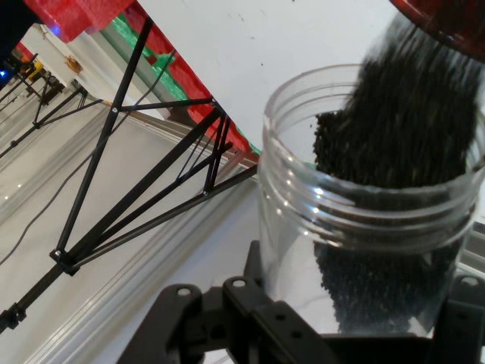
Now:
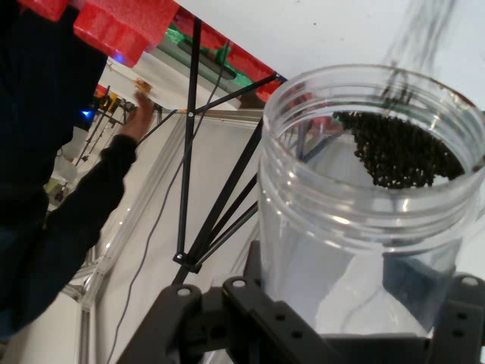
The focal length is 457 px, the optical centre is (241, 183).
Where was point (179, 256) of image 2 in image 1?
[57, 253]
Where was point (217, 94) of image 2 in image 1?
[148, 98]
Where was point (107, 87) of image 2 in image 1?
[34, 54]
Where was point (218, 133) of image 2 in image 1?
[139, 136]
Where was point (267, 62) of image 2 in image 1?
[206, 85]
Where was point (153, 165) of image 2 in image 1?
[60, 148]
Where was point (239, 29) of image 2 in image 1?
[189, 44]
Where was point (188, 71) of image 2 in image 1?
[125, 66]
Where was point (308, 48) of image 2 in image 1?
[250, 85]
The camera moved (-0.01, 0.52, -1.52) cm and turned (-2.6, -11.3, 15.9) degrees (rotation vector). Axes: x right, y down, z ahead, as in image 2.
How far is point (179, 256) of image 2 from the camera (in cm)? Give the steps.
Same point in image 1: (57, 253)
Lens distortion: small
Without the rotation = (57, 253) rotated by (2.6, 11.3, -15.9) degrees = (176, 262)
Parallax in y = 262 − 256 = 6 px, too small to triangulate
Estimated depth ≈ 95.8 cm
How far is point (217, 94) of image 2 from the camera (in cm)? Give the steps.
Same point in image 1: (148, 98)
Lens distortion: small
Without the rotation = (148, 98) rotated by (2.6, 11.3, -15.9) degrees = (216, 95)
Parallax in x = 216 − 217 = -1 px, too small to triangulate
Estimated depth ≈ 133.2 cm
